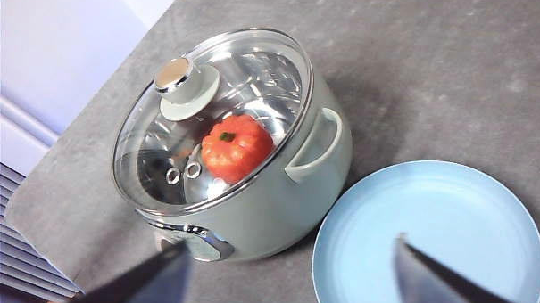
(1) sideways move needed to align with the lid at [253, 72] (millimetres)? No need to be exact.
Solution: 46 mm left.
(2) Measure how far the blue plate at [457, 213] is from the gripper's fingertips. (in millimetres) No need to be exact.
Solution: 298 mm.
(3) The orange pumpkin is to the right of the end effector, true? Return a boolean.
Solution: False
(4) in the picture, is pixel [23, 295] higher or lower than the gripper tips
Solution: Lower.
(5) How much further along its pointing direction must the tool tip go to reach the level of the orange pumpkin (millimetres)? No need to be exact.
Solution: 286 mm.
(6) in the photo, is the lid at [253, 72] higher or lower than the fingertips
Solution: Higher.
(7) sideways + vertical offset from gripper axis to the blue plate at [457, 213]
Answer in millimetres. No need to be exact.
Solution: 158 mm right, 105 mm down.
